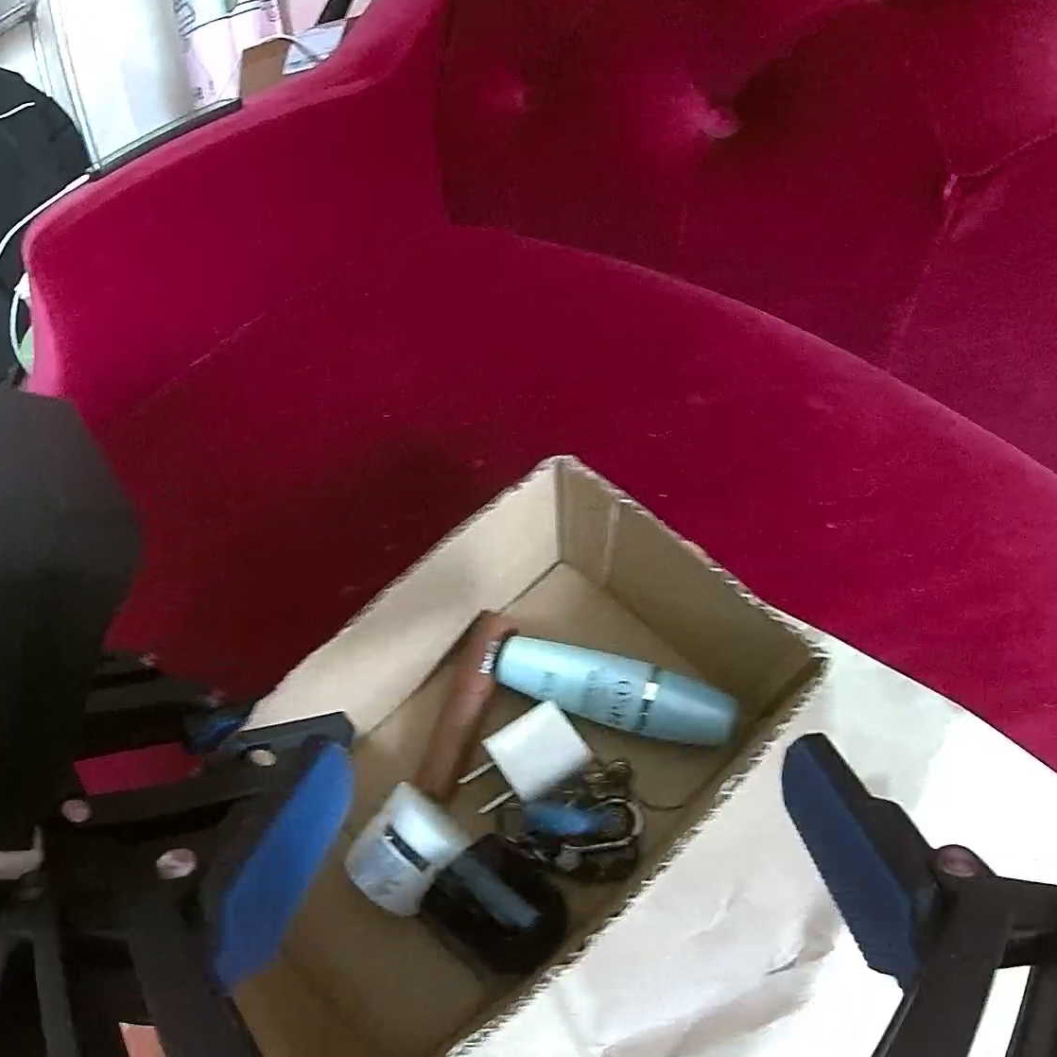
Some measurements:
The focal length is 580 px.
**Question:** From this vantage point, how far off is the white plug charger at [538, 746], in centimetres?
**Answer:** 19.2

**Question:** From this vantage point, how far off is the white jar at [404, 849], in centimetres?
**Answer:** 16.7

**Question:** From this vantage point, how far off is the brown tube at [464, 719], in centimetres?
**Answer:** 20.8

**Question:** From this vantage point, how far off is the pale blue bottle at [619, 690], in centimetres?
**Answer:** 19.8

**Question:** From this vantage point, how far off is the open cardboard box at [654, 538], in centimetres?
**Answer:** 19.4

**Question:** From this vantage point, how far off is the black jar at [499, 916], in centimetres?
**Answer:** 15.6

